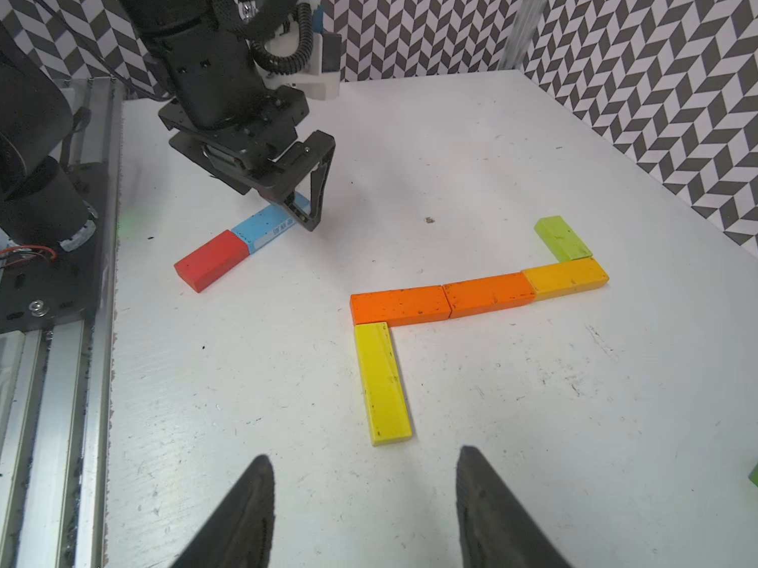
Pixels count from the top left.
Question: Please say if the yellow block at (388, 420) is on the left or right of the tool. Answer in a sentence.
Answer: For the yellow block at (388, 420), it's right.

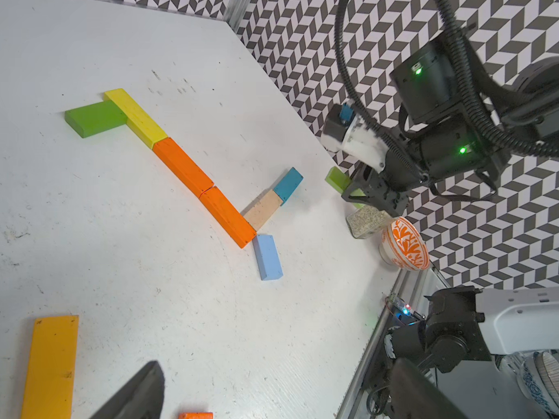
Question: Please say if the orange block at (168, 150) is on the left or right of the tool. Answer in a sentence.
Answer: For the orange block at (168, 150), it's left.

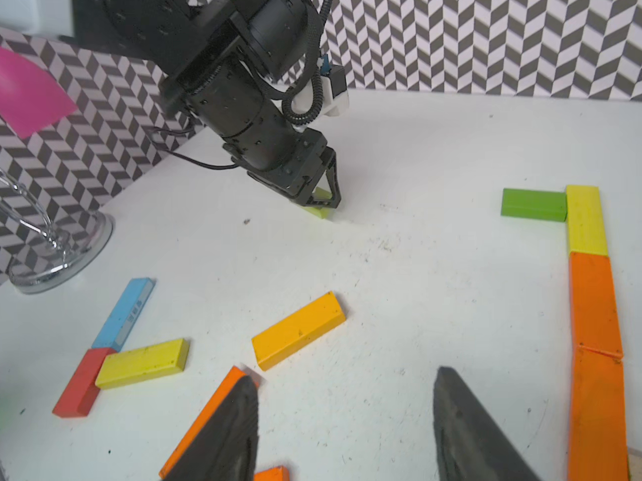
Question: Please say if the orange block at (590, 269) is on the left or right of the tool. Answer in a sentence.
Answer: For the orange block at (590, 269), it's right.

